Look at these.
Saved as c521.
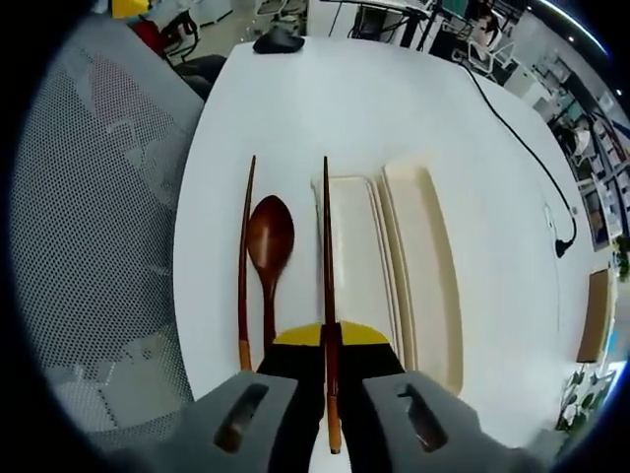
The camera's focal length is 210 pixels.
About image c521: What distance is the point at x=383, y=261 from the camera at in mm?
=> 177 millimetres.
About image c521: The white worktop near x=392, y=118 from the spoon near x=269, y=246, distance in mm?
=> 222 millimetres.
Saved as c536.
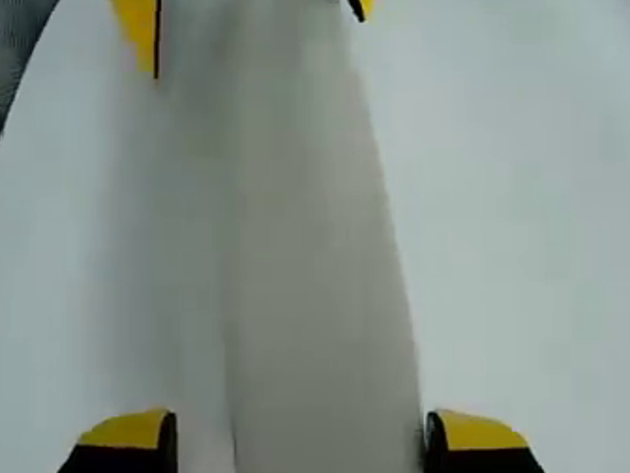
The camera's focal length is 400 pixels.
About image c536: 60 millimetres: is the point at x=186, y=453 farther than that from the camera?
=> Yes.
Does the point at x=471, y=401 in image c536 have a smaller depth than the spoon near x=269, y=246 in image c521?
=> Yes.
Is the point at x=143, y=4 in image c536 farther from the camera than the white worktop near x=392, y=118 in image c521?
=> No.
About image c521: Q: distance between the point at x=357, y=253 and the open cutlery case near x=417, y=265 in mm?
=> 56 millimetres.
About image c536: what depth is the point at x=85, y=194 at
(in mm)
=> 158 millimetres.
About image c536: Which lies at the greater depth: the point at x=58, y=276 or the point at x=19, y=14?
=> The point at x=19, y=14.
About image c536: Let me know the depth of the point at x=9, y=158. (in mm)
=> 164 millimetres.
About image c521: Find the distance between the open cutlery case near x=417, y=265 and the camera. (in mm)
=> 168 millimetres.
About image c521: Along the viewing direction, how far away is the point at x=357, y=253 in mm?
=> 178 millimetres.
